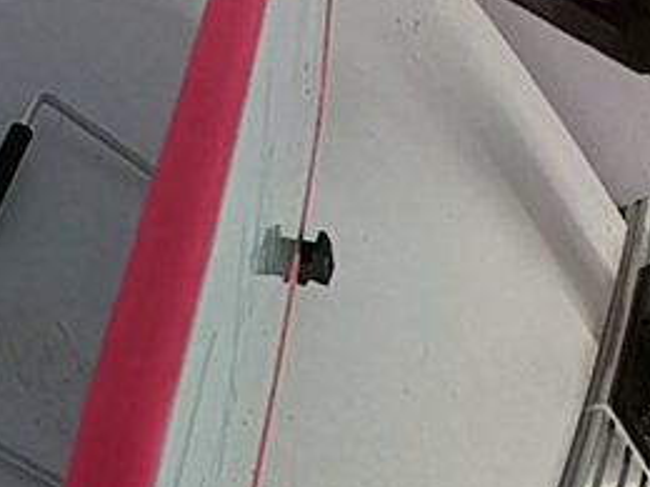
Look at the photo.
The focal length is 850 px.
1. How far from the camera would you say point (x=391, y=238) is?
51.3 cm.
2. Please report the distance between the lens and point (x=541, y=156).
72.6 cm.
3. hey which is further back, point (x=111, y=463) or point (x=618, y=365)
Point (x=618, y=365).
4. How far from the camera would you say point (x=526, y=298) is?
60.8 cm.
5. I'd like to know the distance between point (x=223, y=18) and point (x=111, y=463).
4.7 cm.
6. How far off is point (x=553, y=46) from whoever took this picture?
80.5 cm.
